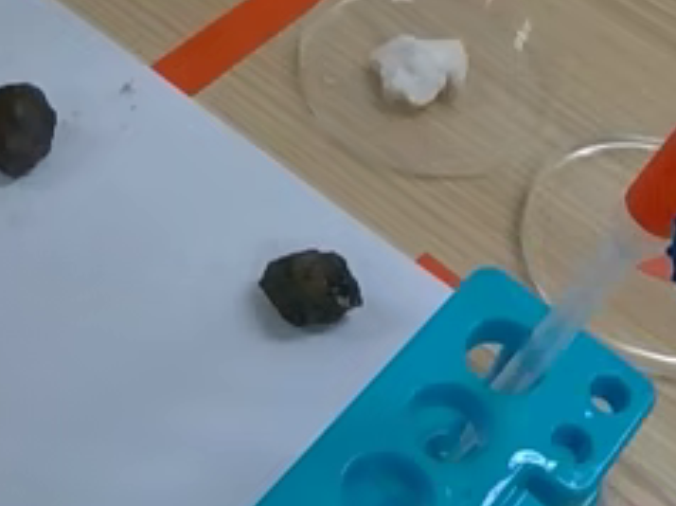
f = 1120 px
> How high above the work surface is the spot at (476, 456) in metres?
Its height is 0.073 metres.
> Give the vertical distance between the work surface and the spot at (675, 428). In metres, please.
Its height is 0.000 metres.
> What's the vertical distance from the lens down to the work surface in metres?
The camera is at 0.287 metres.
